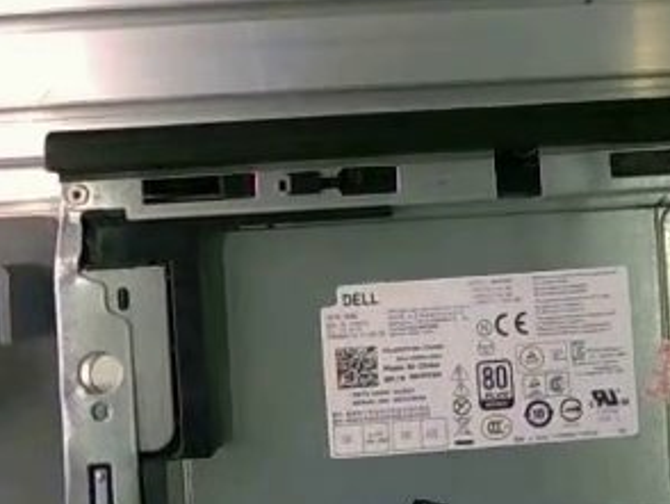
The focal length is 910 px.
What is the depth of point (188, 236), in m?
0.21
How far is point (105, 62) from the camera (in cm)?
38.1
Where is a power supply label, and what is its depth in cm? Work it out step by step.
Position in the image: (475, 361)
Edges: (324, 373), (633, 351)
Size in pixels = sqrt((633 - 324)^2 + (373 - 351)^2) = 310 px
Real size ≈ 7.7 cm
Depth = focal length * real size / size in pixels = 910 * 7.7 / 310 = 22.6 cm
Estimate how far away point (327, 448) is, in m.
0.22
